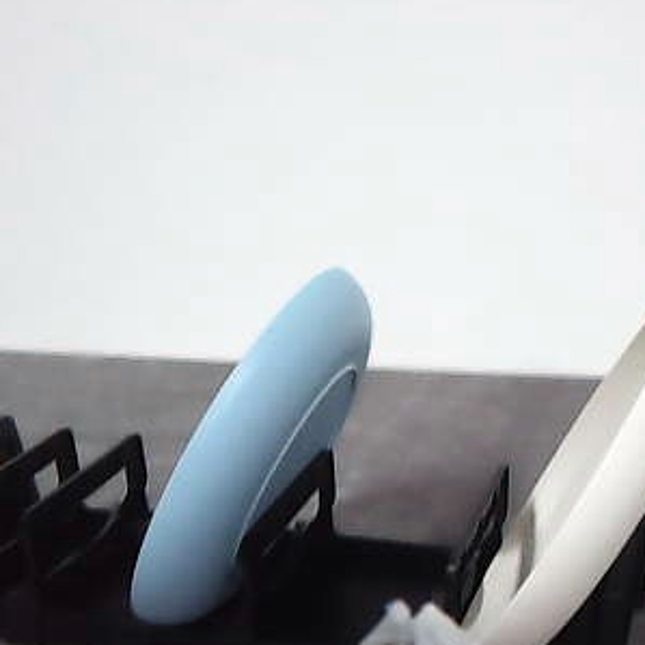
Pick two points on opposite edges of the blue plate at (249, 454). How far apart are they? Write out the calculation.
Real size ≈ 18.6 cm
Edges: (140, 619), (362, 290)
Apparent size = √((362 - 140)² + (619 - 290)²) = 397 px
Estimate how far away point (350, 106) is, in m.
0.782
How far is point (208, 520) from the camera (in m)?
0.410
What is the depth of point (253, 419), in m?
0.398
